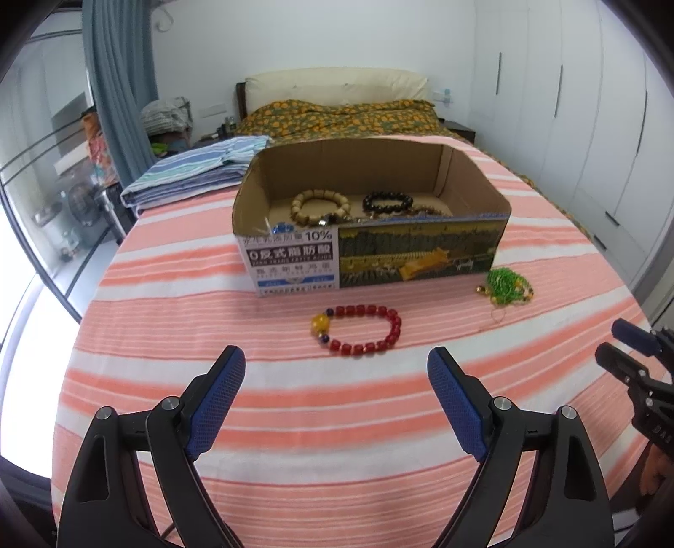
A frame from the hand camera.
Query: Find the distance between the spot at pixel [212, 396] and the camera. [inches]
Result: Depth: 3.1 inches.
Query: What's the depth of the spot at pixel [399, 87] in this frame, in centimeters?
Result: 182.8 centimeters, roughly.
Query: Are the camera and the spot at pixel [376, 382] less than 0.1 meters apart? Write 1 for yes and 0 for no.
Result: 0
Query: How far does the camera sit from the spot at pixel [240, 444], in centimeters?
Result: That's 16.0 centimeters.
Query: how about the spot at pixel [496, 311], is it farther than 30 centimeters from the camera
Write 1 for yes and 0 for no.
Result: 0
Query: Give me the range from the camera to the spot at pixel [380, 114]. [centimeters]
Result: Estimated at 179.7 centimeters.
